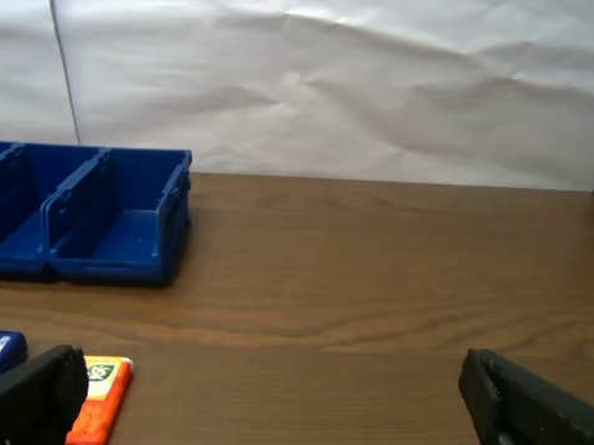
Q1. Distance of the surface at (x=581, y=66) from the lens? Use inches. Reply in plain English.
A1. Its depth is about 21.3 inches.

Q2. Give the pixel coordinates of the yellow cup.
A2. I can't tell, because I don't see any yellow cup.

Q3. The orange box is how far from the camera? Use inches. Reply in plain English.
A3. Maybe 10.3 inches.

